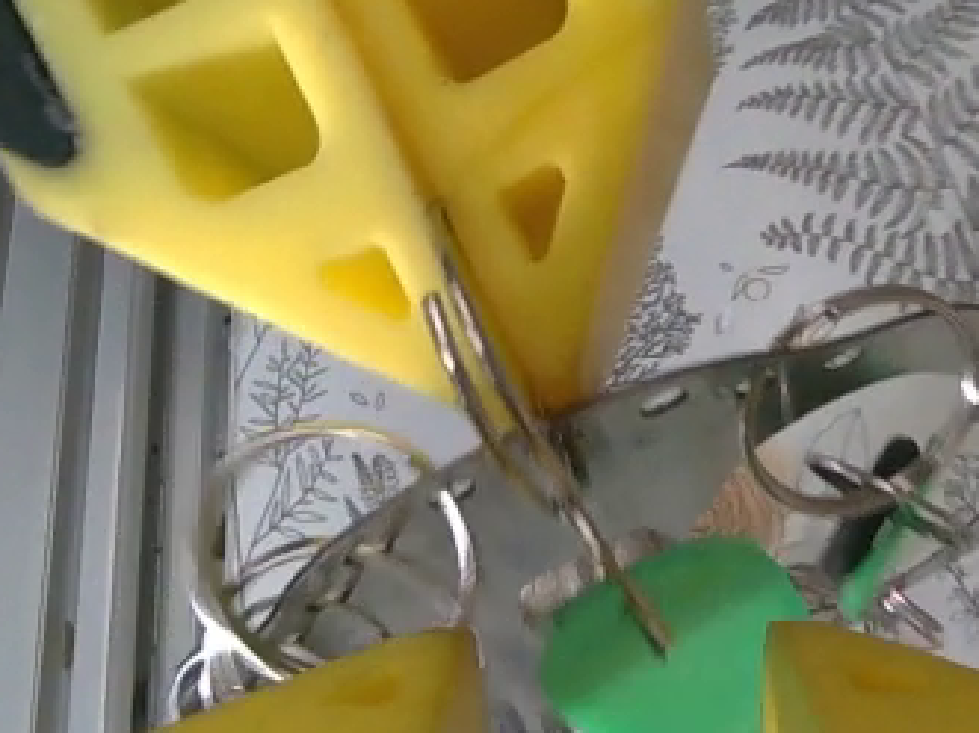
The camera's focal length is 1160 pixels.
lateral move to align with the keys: 0.5 centimeters to the right.
